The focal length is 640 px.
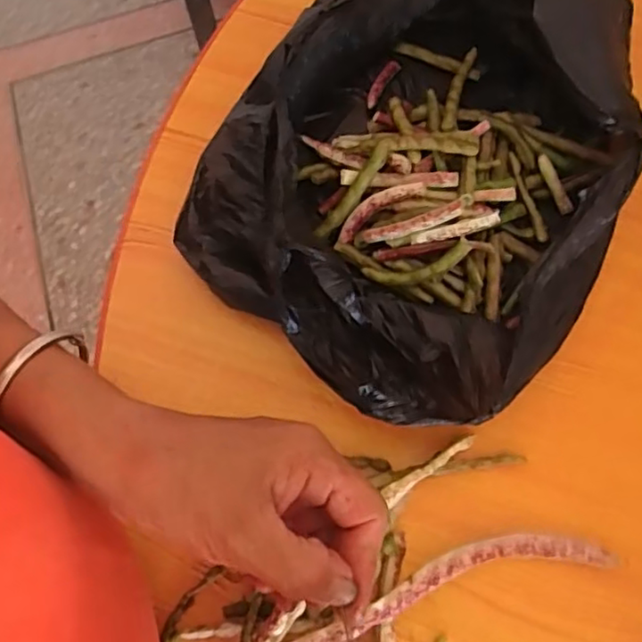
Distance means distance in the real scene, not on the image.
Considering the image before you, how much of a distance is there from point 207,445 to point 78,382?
62 millimetres

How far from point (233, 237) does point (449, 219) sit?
126 mm

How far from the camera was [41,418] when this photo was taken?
0.250 metres

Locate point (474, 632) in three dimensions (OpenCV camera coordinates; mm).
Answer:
(78, 157, 334)

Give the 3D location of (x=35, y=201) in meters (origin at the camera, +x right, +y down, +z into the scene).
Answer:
(-0.547, -0.229, 1.212)

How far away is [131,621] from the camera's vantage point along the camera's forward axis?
278mm

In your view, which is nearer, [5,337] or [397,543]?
[5,337]

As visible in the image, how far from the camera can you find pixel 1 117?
50.55 inches

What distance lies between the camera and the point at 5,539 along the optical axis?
0.701 feet

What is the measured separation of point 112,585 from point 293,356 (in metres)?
0.162

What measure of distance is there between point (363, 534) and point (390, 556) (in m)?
0.090

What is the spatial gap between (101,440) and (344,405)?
160 mm

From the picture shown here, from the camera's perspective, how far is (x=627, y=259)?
1.279 feet

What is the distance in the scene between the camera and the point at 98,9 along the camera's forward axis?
1.357m

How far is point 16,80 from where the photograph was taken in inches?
51.85

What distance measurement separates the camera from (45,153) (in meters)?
1.246

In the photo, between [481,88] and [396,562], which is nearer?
[396,562]

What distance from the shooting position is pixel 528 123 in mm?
416

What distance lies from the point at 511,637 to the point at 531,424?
0.107 meters

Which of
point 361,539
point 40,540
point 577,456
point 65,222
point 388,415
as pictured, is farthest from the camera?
point 65,222

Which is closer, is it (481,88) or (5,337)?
(5,337)

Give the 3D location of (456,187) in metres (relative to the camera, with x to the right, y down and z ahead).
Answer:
(0.081, -0.080, 0.375)

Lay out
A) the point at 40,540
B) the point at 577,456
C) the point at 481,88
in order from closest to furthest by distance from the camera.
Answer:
the point at 40,540
the point at 577,456
the point at 481,88
